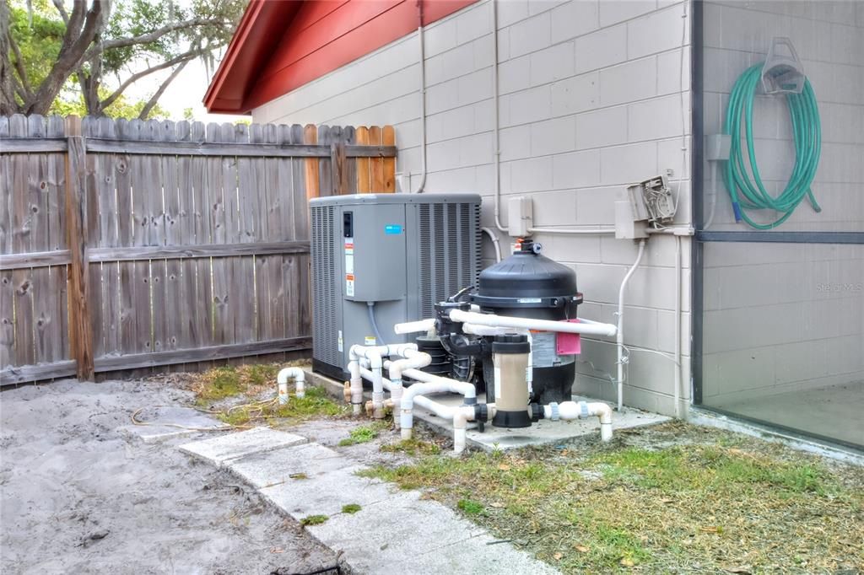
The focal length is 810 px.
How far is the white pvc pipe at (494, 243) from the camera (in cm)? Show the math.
Endpoints: (483, 226), (499, 261)
Actual size: about 31.2 cm
Size in pixels = sqrt((499 - 483)^2 + (261 - 226)^2) = 38 px
Distance = focal length * actual size / size in pixels = 810 * 31.2 / 38 = 665.1 cm
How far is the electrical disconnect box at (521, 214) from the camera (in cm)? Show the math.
Endpoints: (520, 196), (520, 237)
Actual size: about 31.2 cm
Size in pixels = 237 - 196 = 41 px
Distance = focal length * actual size / size in pixels = 810 * 31.2 / 41 = 616.4 cm
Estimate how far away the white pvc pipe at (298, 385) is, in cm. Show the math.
Endpoints: (285, 367), (285, 404)
Actual size: about 28.0 cm
Size in pixels = 404 - 367 = 37 px
Distance = focal length * actual size / size in pixels = 810 * 28.0 / 37 = 613.0 cm
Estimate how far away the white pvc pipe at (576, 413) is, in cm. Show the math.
Endpoints: (542, 407), (612, 434)
Actual size: about 41.8 cm
Size in pixels = sqrt((612 - 542)^2 + (434 - 407)^2) = 75 px
Distance = focal length * actual size / size in pixels = 810 * 41.8 / 75 = 451.4 cm
